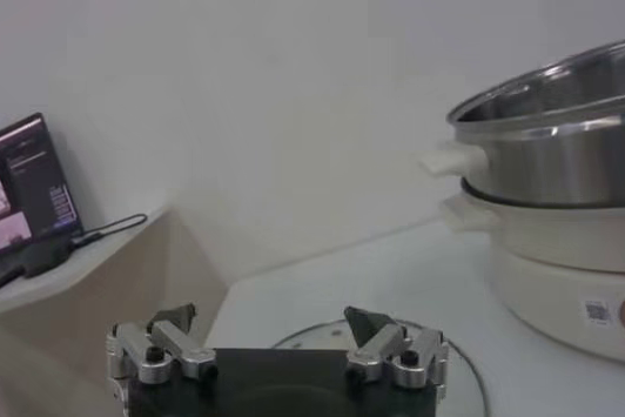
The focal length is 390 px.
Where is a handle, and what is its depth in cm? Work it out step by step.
Pixel: (455, 160)
Endpoints: (419, 160), (486, 157)
Size in pixels = sqrt((486 - 419)**2 + (160 - 157)**2) = 67 px
Physical size ~ 6.6 cm
Distance = focal length * physical size / size in pixels = 390 * 6.6 / 67 = 38.4 cm
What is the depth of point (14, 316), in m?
0.958
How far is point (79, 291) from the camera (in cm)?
90.6
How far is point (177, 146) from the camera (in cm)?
76.5
